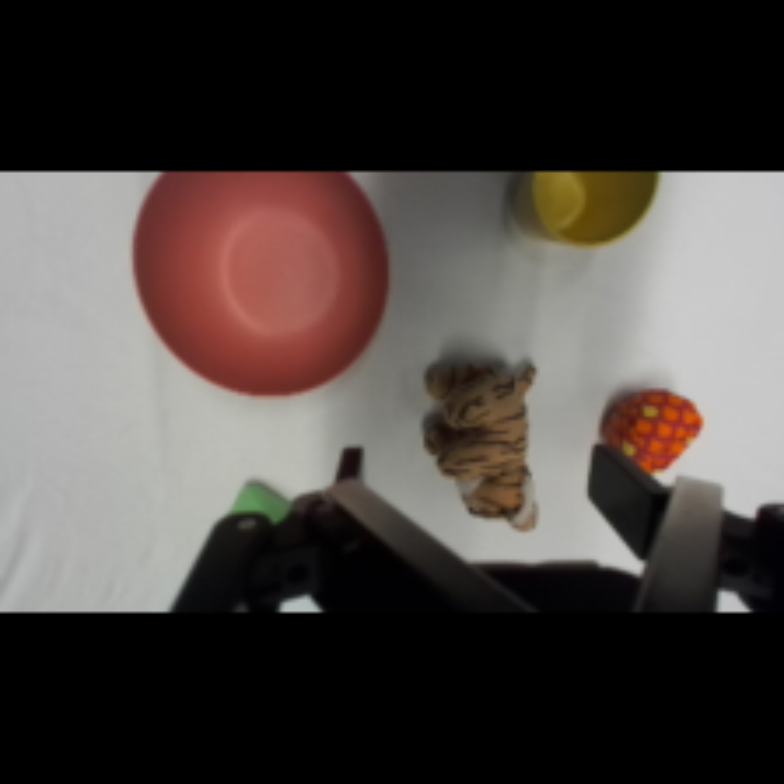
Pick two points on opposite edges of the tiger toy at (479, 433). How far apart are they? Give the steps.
True span ≈ 13.3 cm
Endpoints: (478, 354), (482, 515)
Apparent span = √((482 - 478)² + (515 - 354)²) = 161 px
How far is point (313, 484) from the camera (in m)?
0.382
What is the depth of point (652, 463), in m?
0.326
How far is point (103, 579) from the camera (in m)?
0.401
